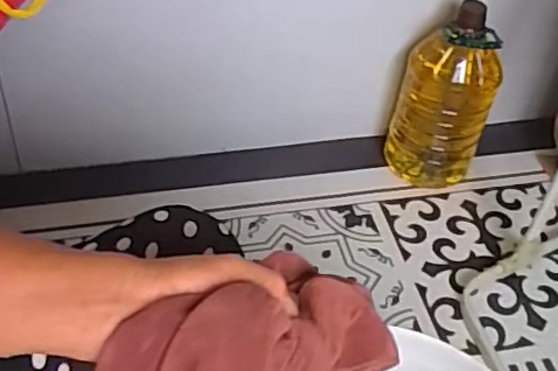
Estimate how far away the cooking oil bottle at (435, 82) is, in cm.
116.7
